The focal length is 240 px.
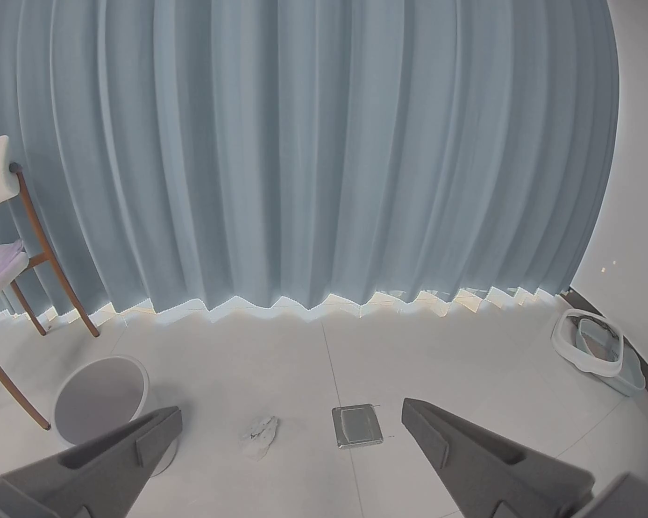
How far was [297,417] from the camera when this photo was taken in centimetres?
54.6

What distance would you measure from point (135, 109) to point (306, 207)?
0.594 meters

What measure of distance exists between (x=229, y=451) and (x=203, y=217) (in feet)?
2.183

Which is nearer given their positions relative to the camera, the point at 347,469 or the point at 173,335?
the point at 347,469

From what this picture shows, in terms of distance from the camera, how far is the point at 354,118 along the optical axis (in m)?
0.648

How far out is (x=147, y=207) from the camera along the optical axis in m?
0.647

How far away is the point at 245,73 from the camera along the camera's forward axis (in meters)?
0.524

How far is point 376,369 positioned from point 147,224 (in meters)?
0.876

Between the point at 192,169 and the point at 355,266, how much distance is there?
613 millimetres

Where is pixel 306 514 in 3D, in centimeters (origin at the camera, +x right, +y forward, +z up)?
(-1.9, 33.3, -52.0)

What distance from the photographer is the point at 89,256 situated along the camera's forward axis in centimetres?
68.9

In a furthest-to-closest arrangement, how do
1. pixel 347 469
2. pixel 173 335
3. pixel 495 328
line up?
pixel 495 328 > pixel 173 335 > pixel 347 469

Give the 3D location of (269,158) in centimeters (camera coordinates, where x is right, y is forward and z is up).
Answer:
(-14.6, 64.7, 28.2)

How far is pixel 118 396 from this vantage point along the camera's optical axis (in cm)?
39.1

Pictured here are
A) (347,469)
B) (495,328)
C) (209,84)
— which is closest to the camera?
(347,469)

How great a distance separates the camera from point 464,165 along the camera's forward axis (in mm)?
687

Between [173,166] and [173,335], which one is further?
[173,335]

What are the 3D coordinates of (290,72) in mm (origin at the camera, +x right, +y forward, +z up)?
(-75, 567, 503)

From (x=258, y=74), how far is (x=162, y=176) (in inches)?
16.29

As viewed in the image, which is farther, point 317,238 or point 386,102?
point 317,238

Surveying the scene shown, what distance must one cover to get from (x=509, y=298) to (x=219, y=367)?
1.406 m

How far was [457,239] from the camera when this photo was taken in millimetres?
805

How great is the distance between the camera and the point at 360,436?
1.681 ft
